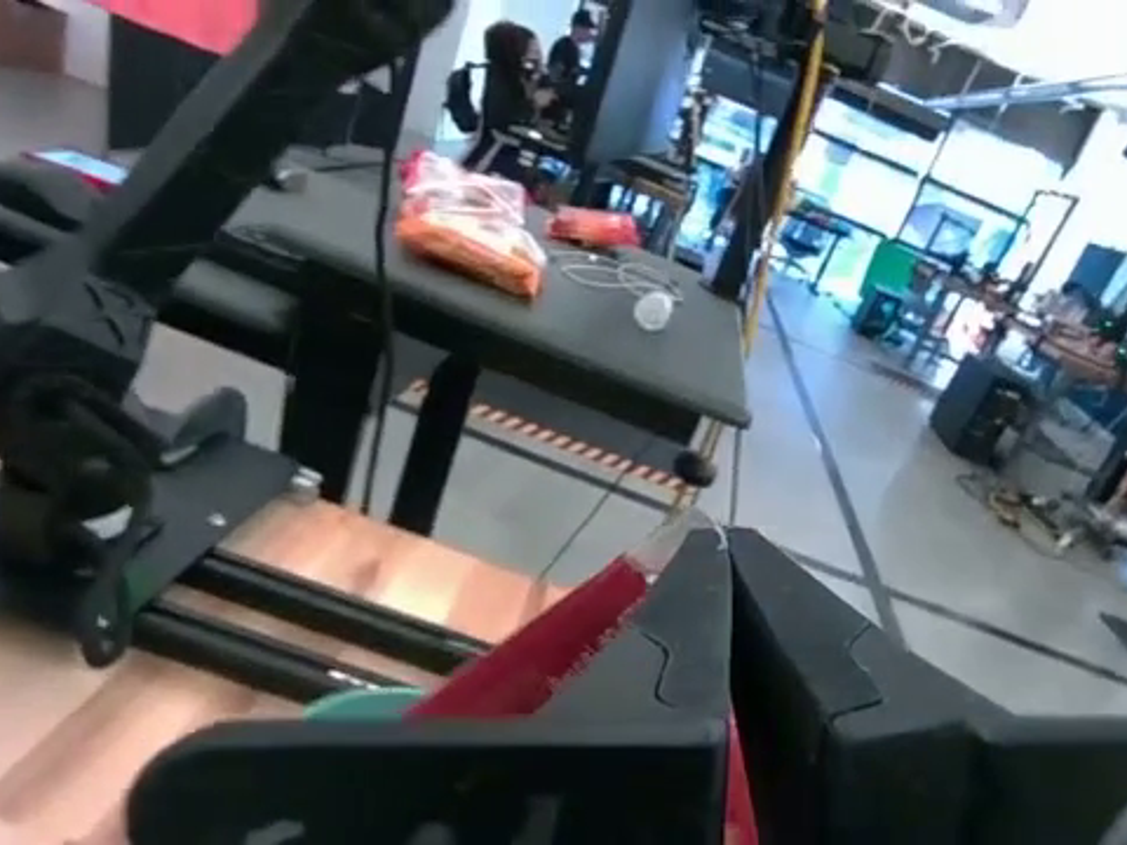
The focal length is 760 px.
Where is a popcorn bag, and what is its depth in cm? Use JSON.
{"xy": [459, 231], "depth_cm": 70.3}
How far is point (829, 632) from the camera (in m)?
0.073
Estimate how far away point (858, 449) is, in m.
3.982
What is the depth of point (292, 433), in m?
0.736
